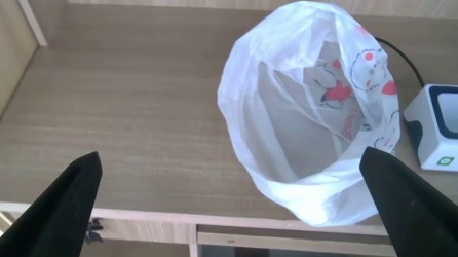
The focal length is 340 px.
### Teleop here, how wide is the bag so I can set the jaws in cm? Return JSON.
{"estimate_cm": 23.9}

### Estimate how far from the lens the bag is. Measure in cm. Return JSON.
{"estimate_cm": 54.7}

